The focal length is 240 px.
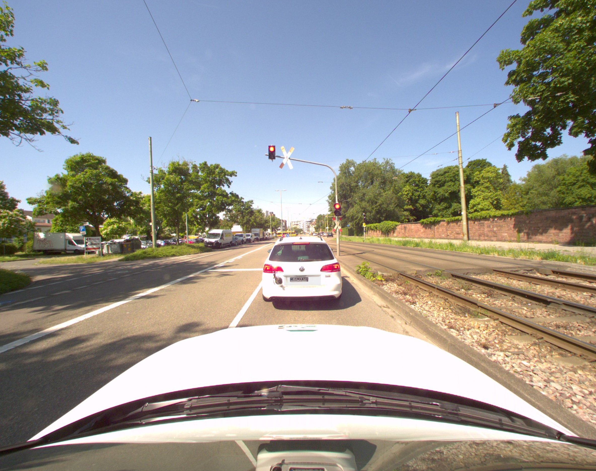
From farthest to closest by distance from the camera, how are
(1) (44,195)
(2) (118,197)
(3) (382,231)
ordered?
1. (3) (382,231)
2. (2) (118,197)
3. (1) (44,195)

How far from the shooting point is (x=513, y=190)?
6371 cm

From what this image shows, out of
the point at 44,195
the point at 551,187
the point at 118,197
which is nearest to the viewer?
the point at 44,195

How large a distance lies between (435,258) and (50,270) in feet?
71.9

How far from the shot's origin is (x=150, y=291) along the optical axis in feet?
21.6

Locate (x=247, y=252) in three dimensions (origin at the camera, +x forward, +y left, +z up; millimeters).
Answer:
(20170, 4245, -1400)

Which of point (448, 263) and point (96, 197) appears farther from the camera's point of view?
point (96, 197)

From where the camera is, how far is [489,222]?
1874 cm

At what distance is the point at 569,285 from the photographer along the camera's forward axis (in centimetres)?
585

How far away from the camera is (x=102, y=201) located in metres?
24.3

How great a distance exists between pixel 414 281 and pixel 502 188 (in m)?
84.3

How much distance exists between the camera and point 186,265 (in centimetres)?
1288

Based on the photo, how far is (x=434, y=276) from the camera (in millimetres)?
8005

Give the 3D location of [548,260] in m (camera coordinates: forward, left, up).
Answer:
(8.73, -8.81, -0.86)

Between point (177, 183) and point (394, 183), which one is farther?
point (394, 183)

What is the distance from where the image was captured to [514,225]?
654 inches

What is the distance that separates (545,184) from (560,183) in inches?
363

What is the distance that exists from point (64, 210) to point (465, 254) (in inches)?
1141

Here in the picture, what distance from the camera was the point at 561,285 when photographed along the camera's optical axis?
6034 millimetres

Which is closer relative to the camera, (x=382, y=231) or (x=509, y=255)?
(x=509, y=255)

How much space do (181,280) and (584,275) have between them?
11.8 metres

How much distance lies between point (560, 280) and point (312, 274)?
22.7 ft

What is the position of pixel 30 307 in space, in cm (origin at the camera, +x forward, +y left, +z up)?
(574, 640, -168)
